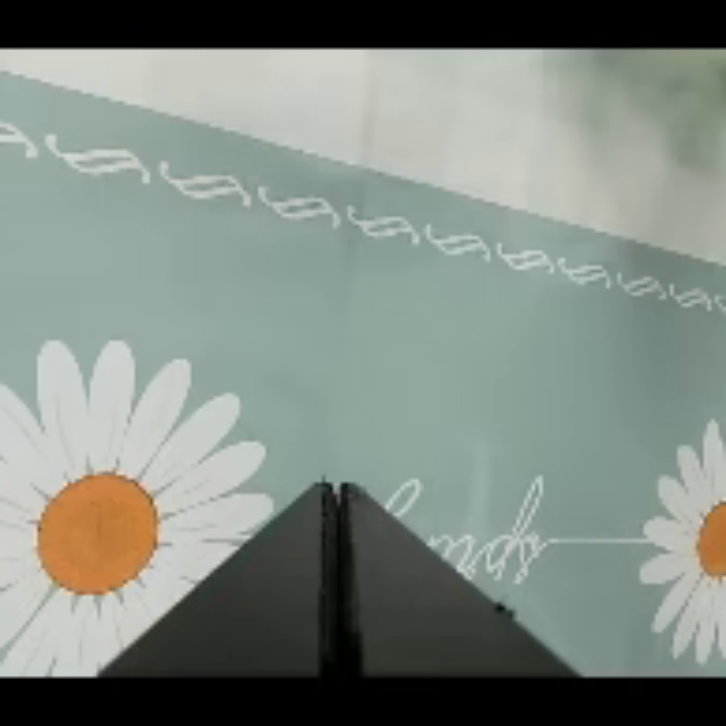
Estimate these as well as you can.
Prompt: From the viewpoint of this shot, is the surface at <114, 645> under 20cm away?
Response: No

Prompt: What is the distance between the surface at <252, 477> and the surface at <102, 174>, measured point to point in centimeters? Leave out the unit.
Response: 11

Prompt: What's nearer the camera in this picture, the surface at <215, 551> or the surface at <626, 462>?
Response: surface at <215, 551>

